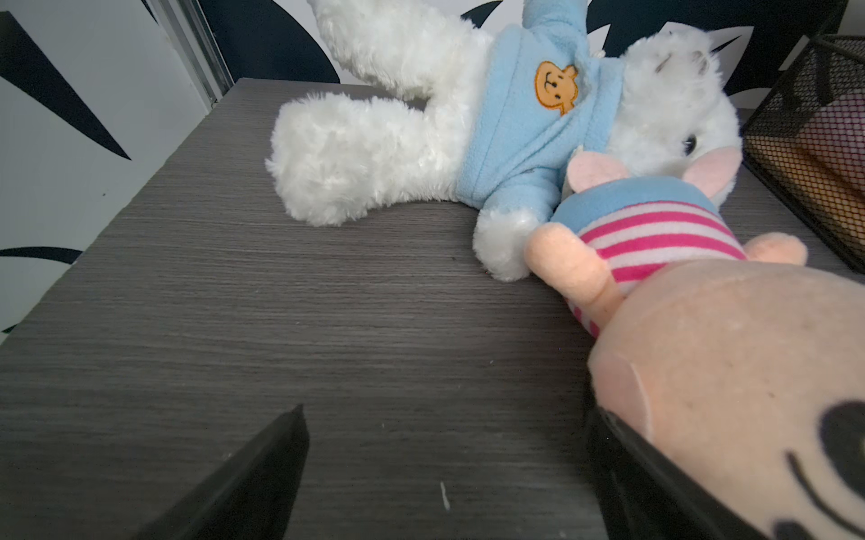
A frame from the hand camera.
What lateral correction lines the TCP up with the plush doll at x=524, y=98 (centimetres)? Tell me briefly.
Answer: Best guess: 5 centimetres right.
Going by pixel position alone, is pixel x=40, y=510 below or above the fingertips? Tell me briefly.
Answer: In the photo, pixel x=40, y=510 is below the fingertips.
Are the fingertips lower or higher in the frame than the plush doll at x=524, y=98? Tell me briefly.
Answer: The fingertips are lower in the frame.
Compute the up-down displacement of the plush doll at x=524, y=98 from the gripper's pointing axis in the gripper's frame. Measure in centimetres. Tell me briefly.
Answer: Around 9 centimetres up, I think.
